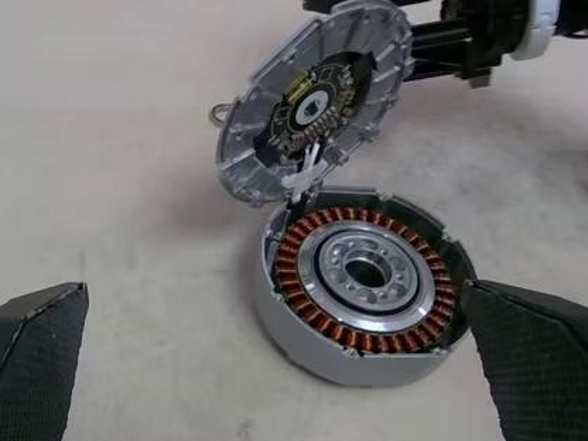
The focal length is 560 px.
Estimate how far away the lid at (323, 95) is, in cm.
18.8
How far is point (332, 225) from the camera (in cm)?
24.1
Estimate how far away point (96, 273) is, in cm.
24.6
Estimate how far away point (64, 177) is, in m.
0.279
